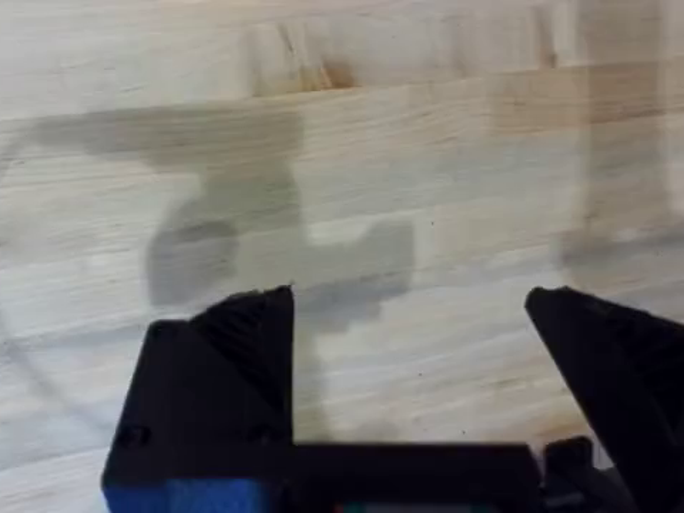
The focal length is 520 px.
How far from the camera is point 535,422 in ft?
1.54

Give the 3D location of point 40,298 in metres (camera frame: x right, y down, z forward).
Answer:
(-0.200, 0.028, 0.327)

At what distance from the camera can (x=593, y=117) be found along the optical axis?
1.432 feet

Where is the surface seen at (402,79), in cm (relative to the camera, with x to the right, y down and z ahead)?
(4.3, -12.8, 38.1)

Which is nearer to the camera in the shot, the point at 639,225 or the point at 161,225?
the point at 161,225

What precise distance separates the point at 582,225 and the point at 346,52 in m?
0.24

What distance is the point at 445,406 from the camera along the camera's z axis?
17.28 inches

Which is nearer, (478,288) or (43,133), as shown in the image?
(43,133)

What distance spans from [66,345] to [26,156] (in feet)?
0.42

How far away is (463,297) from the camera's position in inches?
16.80

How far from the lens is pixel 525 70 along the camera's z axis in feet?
1.35

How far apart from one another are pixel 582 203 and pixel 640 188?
0.189 ft

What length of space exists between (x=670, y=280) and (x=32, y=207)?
0.52 m

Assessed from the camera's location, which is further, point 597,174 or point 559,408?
point 559,408

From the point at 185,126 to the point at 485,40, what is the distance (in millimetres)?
228

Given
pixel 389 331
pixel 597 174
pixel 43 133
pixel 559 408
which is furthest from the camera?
pixel 559 408

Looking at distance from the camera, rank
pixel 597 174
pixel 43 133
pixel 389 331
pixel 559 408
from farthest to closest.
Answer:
1. pixel 559 408
2. pixel 597 174
3. pixel 389 331
4. pixel 43 133

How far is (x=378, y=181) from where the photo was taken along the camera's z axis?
0.39 metres

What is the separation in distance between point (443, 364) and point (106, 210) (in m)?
0.28

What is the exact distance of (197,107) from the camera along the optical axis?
0.34 m

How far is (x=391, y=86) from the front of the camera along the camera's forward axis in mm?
379

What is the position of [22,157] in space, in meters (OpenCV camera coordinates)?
(-0.202, -0.063, 0.311)

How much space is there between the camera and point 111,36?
317mm
